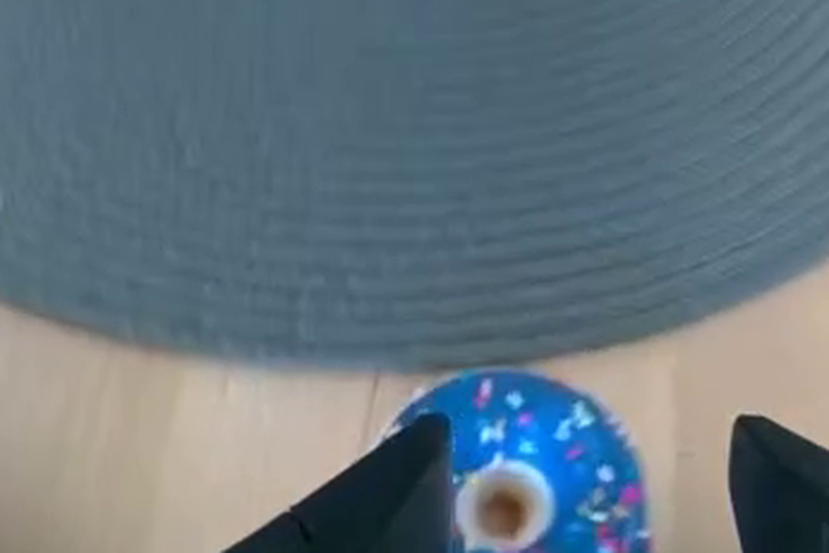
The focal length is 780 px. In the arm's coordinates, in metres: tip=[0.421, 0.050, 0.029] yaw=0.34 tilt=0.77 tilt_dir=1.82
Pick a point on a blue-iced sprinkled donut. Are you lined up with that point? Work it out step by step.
Blue-iced sprinkled donut: at (549, 530)
Where the gripper would land if lowered straight down: (566, 495)
Offset right in the image ~ -0.002 m
Offset up in the image ~ -0.006 m
Image right, in the arm's axes = (cos(yaw), sin(yaw)) = (cos(0.34), sin(0.34)) = (0.943, 0.333)
Image up, in the arm's axes = (-sin(yaw), cos(yaw)) = (-0.333, 0.943)
Move = offset right * image right + offset up * image up = -0.002 * (0.943, 0.333) + (-0.006) * (-0.333, 0.943) = (0.000, -0.006) m
Goal = tip + move = (0.421, 0.050) + (0.000, -0.006) = (0.421, 0.044) m
Length of the move = sqrt(0.000**2 + (-0.006)**2) = 0.006 m
Lined up (within 0.02 m)? 0.006 < 0.02, so yes
